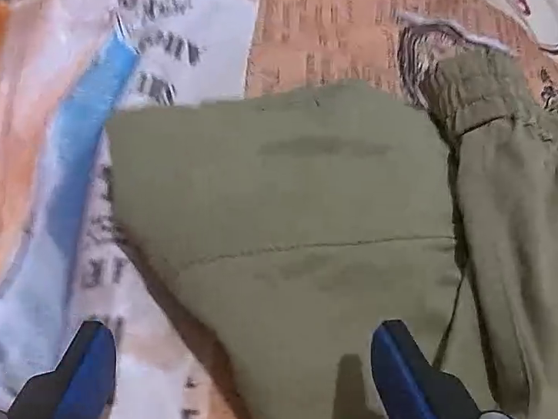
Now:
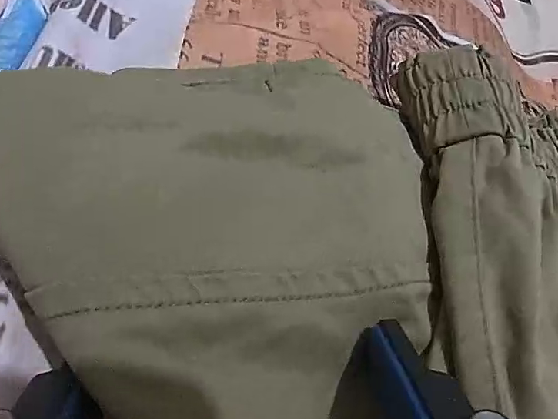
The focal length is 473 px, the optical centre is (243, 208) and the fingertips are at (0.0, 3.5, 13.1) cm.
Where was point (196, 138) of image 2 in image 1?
[267, 145]
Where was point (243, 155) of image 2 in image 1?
[303, 154]
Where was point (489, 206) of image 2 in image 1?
[498, 175]
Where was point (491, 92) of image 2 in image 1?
[497, 85]
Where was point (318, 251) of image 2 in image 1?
[366, 220]
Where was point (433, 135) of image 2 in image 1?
[454, 125]
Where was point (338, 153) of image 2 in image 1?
[376, 147]
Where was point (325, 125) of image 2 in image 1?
[364, 128]
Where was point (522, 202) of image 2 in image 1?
[525, 169]
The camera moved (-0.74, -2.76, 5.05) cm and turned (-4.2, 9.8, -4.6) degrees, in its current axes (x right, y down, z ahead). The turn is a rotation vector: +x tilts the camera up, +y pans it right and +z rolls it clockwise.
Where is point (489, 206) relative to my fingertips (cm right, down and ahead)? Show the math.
Match in image 1: (498, 175)
Lens distortion: significant, but it mostly cancels in the depth
Corrected for the turn = (498, 175) rotated by (4.2, -9.8, 4.6) degrees = (406, 160)
Disparity in x = 406 - 489 = -83 px
Pixels from centre = 406 - 243 = 163 px
Depth = (focal length · move right - pixels from centre · move ahead) / disparity = (473 · (-0.74) - 163 · 5.05) / (-83) = (-350.02 - 823.15) / (-83) = -1173.17 / (-83) = 14.1 cm
Right of the camera ≈ 8.1 cm
Down from the camera ≈ -0.1 cm
From the fingertips = (right, down, depth) - fingertips = (8.1, -0.1, 14.1) - (0.0, 3.5, 13.1) = (8.1, -3.6, 1.0) cm
Between the fingers? no
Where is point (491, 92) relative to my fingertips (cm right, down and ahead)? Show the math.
Match in image 1: (497, 85)
Lens distortion: too large to triangulate
Depth by eye ≈ 16.1 cm
Right of the camera ≈ 9.6 cm
Down from the camera ≈ -4.5 cm
From the fingertips = (right, down, depth) - fingertips = (9.6, -4.5, 16.1) - (0.0, 3.5, 13.1) = (9.6, -8.0, 3.0) cm
Between the fingers? no
